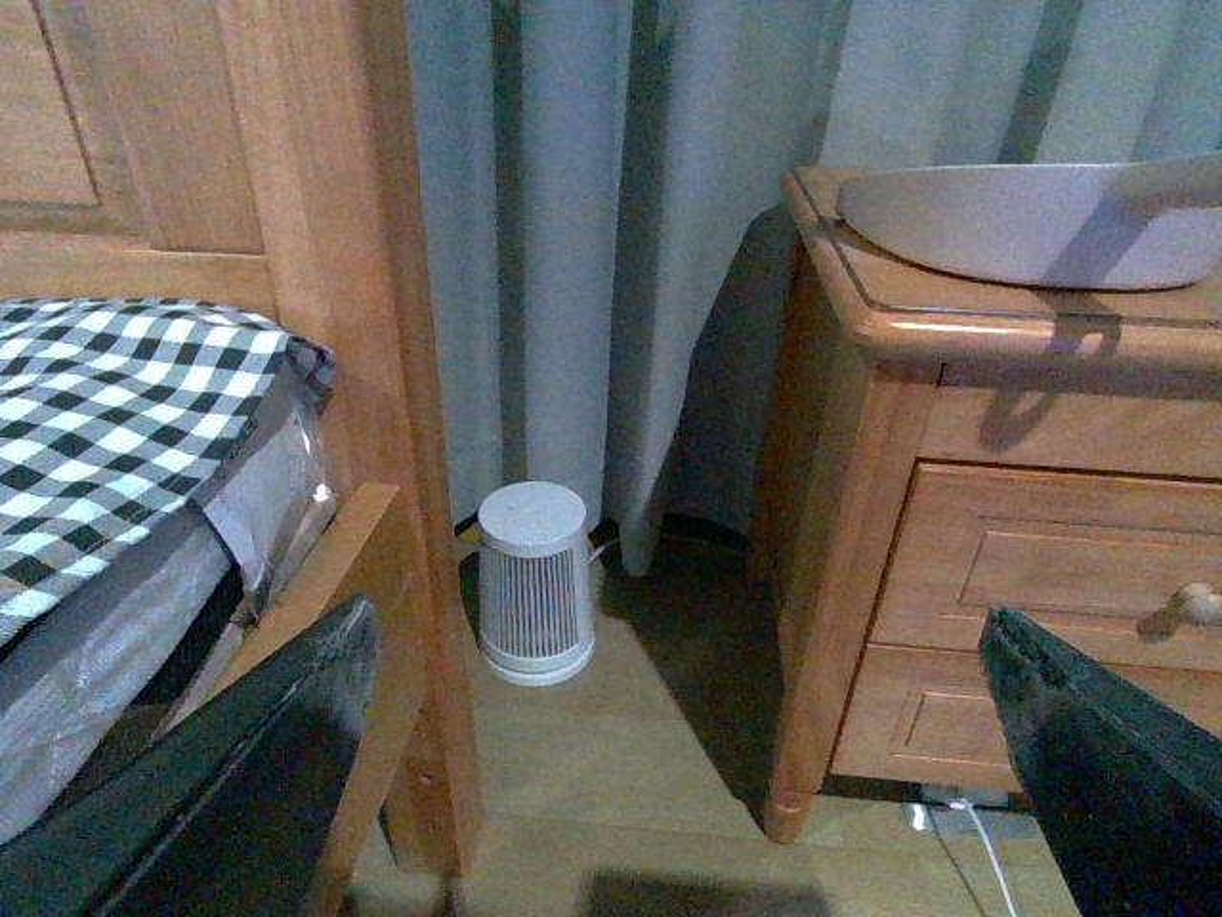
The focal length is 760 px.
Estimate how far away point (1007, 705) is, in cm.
9.8
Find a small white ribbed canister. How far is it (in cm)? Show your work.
Location: (531, 608)
Endpoints: (536, 482), (536, 684)
Size in pixels = 684 − 482 = 202 px
Physical size ≈ 22.4 cm
Depth = focal length × physical size / size in pixels = 760 × 22.4 / 202 = 84.3 cm
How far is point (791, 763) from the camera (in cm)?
60.2
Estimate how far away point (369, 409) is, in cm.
41.2
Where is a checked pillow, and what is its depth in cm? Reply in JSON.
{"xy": [115, 423], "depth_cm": 28.9}
